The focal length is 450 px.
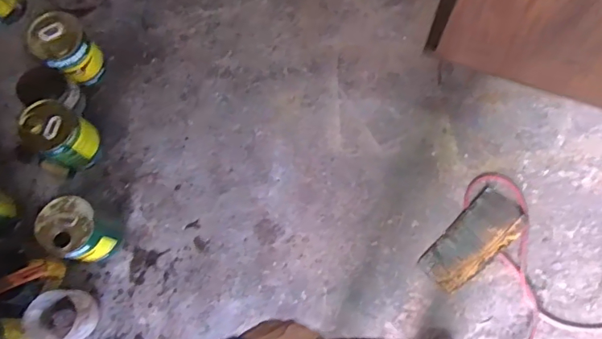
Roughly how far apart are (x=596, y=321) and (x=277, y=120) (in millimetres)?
1264

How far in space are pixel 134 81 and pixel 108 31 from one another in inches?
8.65

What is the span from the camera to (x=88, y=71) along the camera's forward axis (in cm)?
167.5

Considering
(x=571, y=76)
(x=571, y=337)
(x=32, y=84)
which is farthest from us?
(x=32, y=84)

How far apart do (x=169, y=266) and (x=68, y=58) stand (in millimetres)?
774

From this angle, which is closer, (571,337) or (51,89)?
(571,337)

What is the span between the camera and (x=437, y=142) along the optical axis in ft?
5.142

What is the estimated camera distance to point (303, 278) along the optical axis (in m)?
1.464

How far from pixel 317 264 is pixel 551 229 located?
2.571ft

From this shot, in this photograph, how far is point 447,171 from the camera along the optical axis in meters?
1.534

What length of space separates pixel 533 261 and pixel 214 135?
1.179 meters

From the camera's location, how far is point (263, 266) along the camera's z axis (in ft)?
4.963

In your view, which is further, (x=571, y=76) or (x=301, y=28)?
(x=301, y=28)

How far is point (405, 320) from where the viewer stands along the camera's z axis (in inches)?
54.93

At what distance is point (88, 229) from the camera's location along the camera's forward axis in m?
1.368

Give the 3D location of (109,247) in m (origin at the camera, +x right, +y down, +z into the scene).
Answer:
(-0.612, 0.254, 1.491)

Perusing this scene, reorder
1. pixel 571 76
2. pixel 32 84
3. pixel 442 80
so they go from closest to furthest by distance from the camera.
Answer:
1. pixel 571 76
2. pixel 32 84
3. pixel 442 80

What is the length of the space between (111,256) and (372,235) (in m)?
0.872

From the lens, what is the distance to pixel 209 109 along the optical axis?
168.9 cm

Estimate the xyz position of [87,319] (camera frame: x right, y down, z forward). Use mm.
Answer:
(-636, 451, 1386)

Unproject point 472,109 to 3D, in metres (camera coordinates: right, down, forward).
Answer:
(0.643, -0.221, 1.666)

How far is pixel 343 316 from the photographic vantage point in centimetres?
143.4
